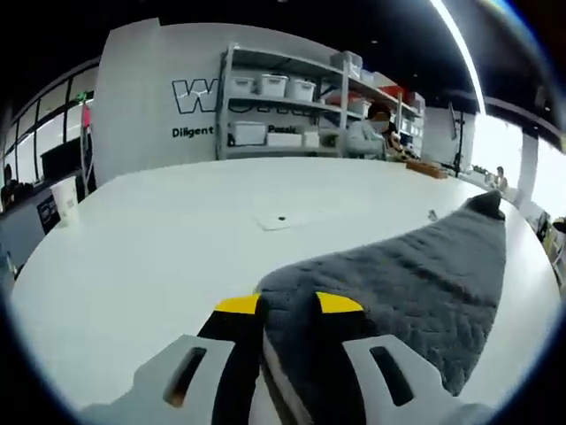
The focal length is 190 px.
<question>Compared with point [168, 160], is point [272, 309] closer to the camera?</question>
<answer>yes</answer>
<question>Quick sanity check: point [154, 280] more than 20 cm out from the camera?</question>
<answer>no</answer>
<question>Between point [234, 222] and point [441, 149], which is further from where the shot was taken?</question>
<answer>point [441, 149]</answer>
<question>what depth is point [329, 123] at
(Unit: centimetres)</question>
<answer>278 cm, roughly.</answer>
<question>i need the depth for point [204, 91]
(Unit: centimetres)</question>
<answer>Somewhere near 182 cm.</answer>
